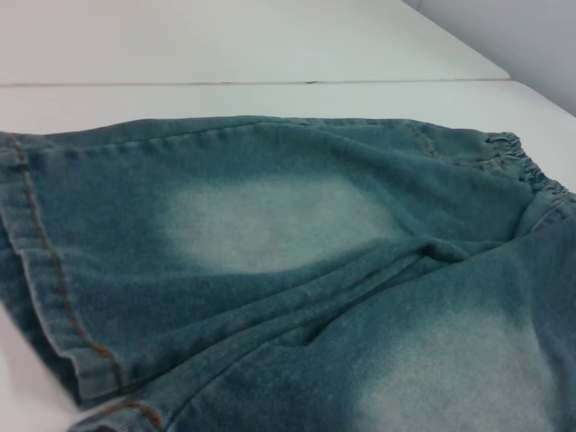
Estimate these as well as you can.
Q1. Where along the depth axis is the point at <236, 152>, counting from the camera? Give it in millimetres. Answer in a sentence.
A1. The range from the camera to the point at <236, 152> is 405 mm.

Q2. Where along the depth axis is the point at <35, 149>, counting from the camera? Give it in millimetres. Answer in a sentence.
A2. The range from the camera to the point at <35, 149> is 321 mm.

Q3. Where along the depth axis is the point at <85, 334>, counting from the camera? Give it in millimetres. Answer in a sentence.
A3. The range from the camera to the point at <85, 334> is 238 mm.

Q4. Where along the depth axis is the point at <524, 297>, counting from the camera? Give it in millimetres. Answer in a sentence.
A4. The range from the camera to the point at <524, 297> is 367 mm.

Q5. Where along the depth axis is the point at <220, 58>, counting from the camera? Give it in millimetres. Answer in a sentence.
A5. The range from the camera to the point at <220, 58> is 531 mm.

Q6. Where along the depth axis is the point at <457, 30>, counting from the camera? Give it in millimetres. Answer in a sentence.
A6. The range from the camera to the point at <457, 30> is 987 mm.

